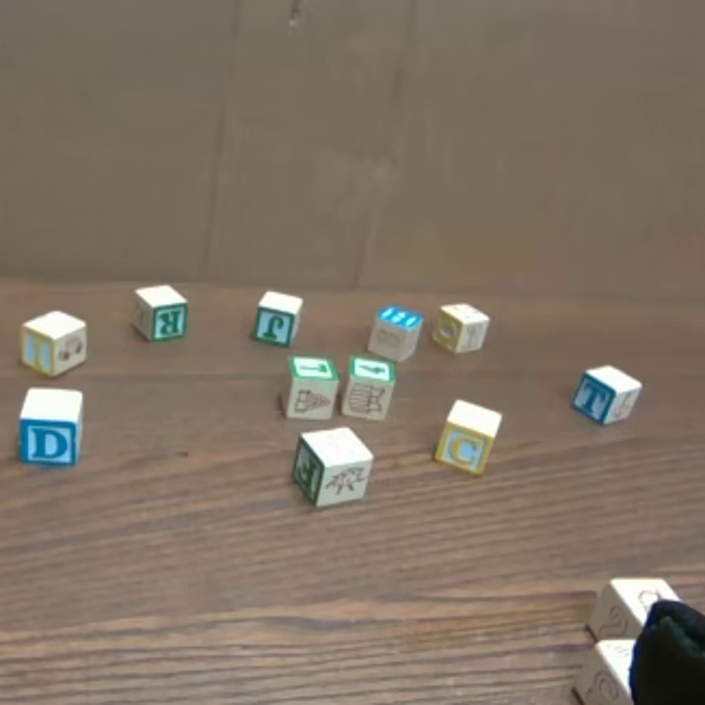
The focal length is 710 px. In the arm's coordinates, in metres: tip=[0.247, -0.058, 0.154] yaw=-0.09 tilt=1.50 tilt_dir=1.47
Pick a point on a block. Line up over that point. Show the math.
Block: pixel (331, 472)
Going straight down, the gripper lands: below the image
Error right in the image: about 0.060 m
Error up in the image: about 0.235 m
Image right, in the arm's axes = (cos(yaw), sin(yaw)) = (cos(-0.09), sin(-0.09)) = (0.996, -0.090)
Image up, in the arm's axes = (-sin(yaw), cos(yaw)) = (0.090, 0.996)
Move = error right * image right + error up * image up = 0.060 * (0.996, -0.090) + 0.235 * (0.090, 0.996) = (0.081, 0.229) m
Target = tip + move = (0.247, -0.058) + (0.081, 0.229) = (0.328, 0.171) m
Length of the move = sqrt(0.081^2 + 0.229^2) = 0.243 m
Already lined up (within 0.02 m)? 0.243 >= 0.02, so no
